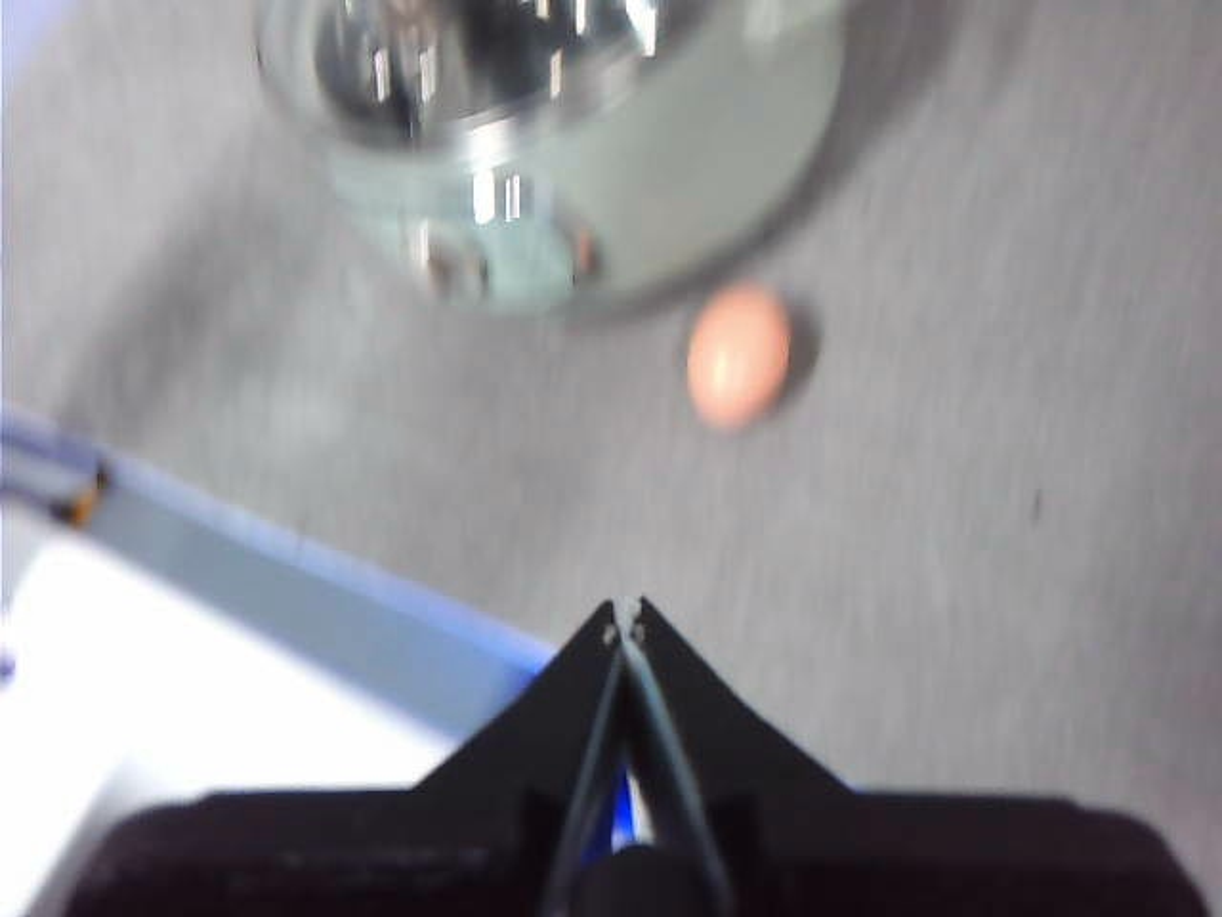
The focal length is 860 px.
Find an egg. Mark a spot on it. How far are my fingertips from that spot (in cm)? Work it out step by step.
Where the fingertips would meet: at (625, 622), depth ≈ 13.4 cm
Egg: at (739, 335), depth ≈ 35.8 cm
Forward = object depth − fingertip depth = 35.8 − 13.4 = 22.4 cm
Right of the fingertips ≈ 4.8 cm
Down from the fingertips ≈ -7.6 cm
Total distance = √(forward² + right² + down²) = √(22.4² + 4.8² + (-7.6)²) = 24.1 cm
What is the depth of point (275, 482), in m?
0.472
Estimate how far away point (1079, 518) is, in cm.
32.2
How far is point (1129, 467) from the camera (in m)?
0.322
